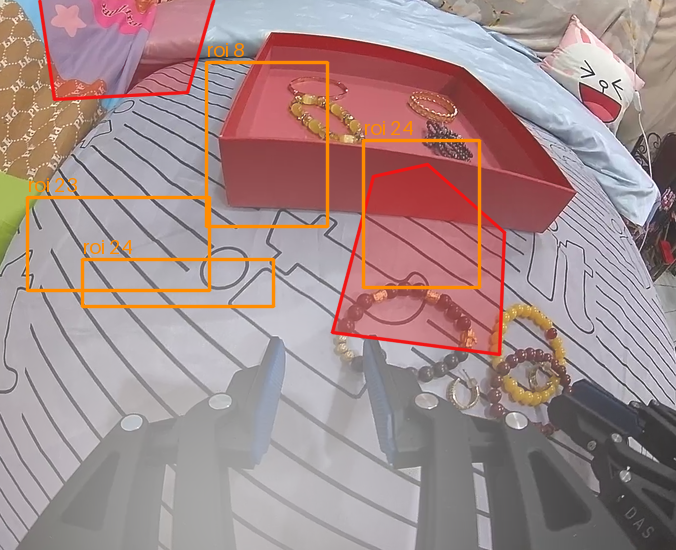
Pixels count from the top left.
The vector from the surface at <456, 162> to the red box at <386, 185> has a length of 4.1cm.
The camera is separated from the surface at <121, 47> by 23.1cm.
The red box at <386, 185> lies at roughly 16.1cm from the camera.
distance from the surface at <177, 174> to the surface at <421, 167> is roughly 15.6cm
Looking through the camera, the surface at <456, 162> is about 14.7cm away.
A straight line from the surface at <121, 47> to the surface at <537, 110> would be 61.4cm long.
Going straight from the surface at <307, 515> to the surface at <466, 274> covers 15.4cm.
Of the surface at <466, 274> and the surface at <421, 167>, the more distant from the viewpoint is the surface at <466, 274>.
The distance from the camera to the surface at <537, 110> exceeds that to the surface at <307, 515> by 25.8cm.
